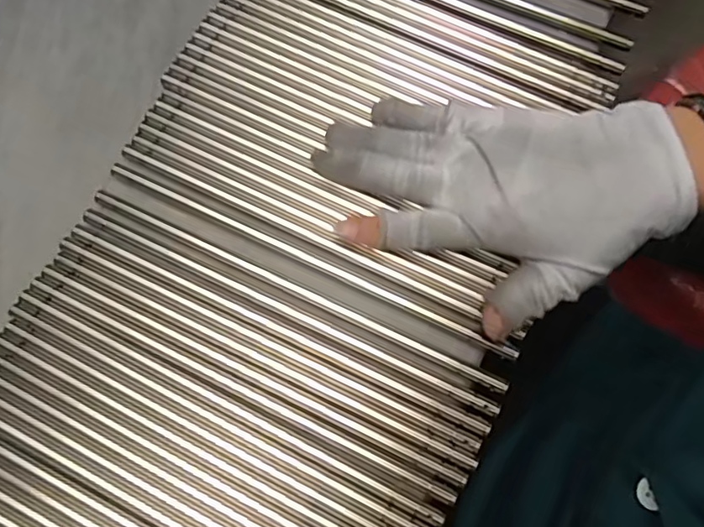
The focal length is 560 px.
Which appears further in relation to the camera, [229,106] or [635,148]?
[229,106]

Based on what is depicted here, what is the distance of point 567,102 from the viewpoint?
0.321 m

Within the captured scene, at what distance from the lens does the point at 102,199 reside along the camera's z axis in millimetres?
296

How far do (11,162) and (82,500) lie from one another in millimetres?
181

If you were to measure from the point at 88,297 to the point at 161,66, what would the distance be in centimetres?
13.7

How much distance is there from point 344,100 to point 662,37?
1354mm

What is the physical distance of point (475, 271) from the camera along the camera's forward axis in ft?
0.949

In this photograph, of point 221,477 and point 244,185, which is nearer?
point 221,477

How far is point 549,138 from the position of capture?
0.272m

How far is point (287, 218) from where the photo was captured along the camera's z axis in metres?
0.295

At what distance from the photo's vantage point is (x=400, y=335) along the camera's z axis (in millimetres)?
281

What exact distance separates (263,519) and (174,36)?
26.5 cm

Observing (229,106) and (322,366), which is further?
(229,106)

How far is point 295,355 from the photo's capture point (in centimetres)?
27.4

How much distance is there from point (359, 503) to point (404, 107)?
0.657ft

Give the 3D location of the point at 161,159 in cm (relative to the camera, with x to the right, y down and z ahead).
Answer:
(-10.3, -5.6, 30.2)

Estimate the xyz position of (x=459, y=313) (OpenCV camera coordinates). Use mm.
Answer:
(54, 25, 284)

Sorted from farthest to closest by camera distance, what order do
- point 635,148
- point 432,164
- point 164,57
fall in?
point 164,57 > point 432,164 > point 635,148

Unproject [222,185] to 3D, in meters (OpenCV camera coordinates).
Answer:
(-0.069, -0.042, 0.299)

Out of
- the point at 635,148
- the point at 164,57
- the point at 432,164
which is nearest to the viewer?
the point at 635,148

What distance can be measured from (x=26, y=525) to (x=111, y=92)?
0.735 feet

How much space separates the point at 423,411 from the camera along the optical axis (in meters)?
0.268

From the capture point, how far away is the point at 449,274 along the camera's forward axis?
0.289 metres
